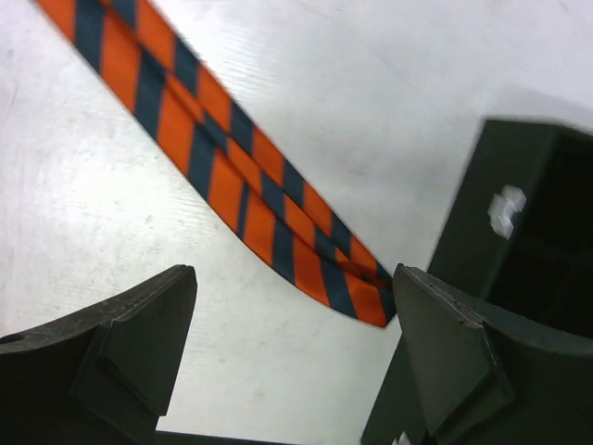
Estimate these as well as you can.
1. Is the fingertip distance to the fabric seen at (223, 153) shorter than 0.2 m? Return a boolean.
true
